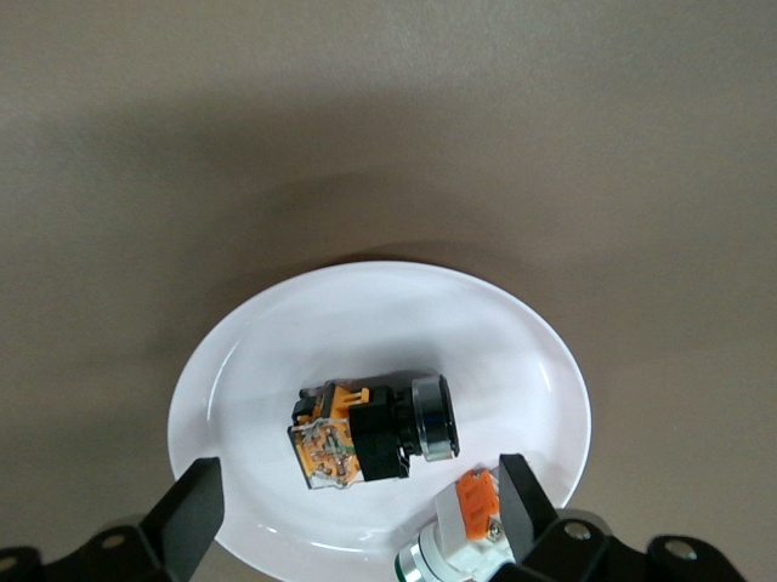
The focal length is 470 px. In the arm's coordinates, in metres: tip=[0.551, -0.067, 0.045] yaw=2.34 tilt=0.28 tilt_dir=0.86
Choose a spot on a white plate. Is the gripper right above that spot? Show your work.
White plate: at (267, 353)
Where the gripper would land: (361, 414)
Error right in the image ≈ -0.041 m
Error up in the image ≈ 0.017 m
Image right, in the arm's axes = (cos(yaw), sin(yaw)) = (cos(2.34), sin(2.34)) = (-0.696, 0.718)
Image up, in the arm's axes = (-sin(yaw), cos(yaw)) = (-0.718, -0.696)
Move = error right × image right + error up × image up = -0.041 × (-0.696, 0.718) + 0.017 × (-0.718, -0.696) = (0.016, -0.041) m
Target = tip + move = (0.551, -0.067) + (0.016, -0.041) = (0.567, -0.108) m
Length of the move = √(0.016² + (-0.041)²) = 0.044 m
Lined up (within 0.02 m)? 0.044 ≥ 0.02, so no
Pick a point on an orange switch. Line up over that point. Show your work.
Orange switch: at (372, 431)
Where the gripper would land: (361, 414)
Error right in the image ≈ 0.004 m
Error up in the image ≈ -0.005 m
Image right, in the arm's axes = (cos(yaw), sin(yaw)) = (cos(2.34), sin(2.34)) = (-0.696, 0.718)
Image up, in the arm's axes = (-sin(yaw), cos(yaw)) = (-0.718, -0.696)
Move = error right × image right + error up × image up = 0.004 × (-0.696, 0.718) + (-0.005) × (-0.718, -0.696) = (0.001, 0.006) m
Target = tip + move = (0.551, -0.067) + (0.001, 0.006) = (0.552, -0.061) m
Length of the move = √(0.001² + 0.006²) = 0.006 m
Lined up before moving (within 0.02 m)? 0.006 < 0.02, so yes
